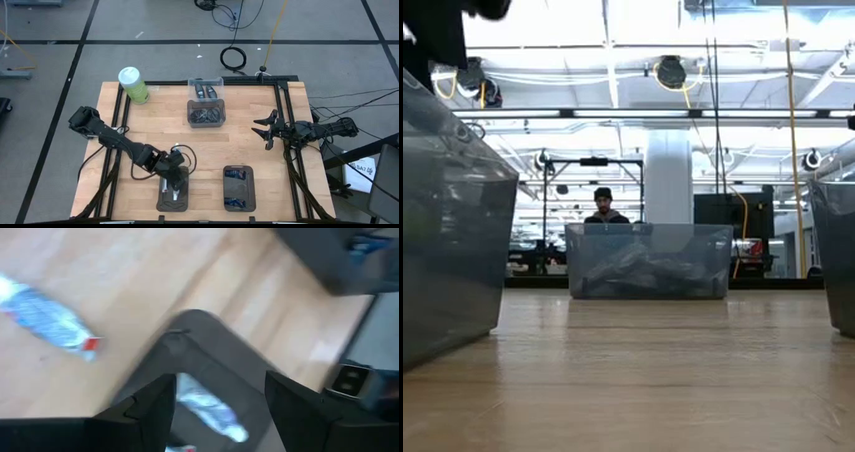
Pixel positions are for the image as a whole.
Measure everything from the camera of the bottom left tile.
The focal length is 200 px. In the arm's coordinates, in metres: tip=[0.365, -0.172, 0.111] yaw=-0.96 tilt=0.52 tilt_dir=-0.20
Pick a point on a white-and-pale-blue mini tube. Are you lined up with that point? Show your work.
White-and-pale-blue mini tube: pixel (208, 409)
Where the gripper would land: (169, 359)
Error right in the picture ≈ 0.036 m
Error up in the picture ≈ -0.051 m
Picture right, in the arm's axes = (cos(yaw), sin(yaw)) = (cos(-0.96), sin(-0.96)) = (0.574, -0.819)
Picture up, in the arm's axes = (-sin(yaw), cos(yaw)) = (0.819, 0.574)
Move = error right · picture right + error up · picture up = 0.036 · (0.574, -0.819) + (-0.051) · (0.819, 0.574) = (-0.021, -0.059) m
Target = tip + move = (0.365, -0.172) + (-0.021, -0.059) = (0.344, -0.231) m
Distance to move = √((-0.021)² + (-0.059)²) = 0.063 m
Lined up (within 0.02 m)? 0.063 ≥ 0.02, so no
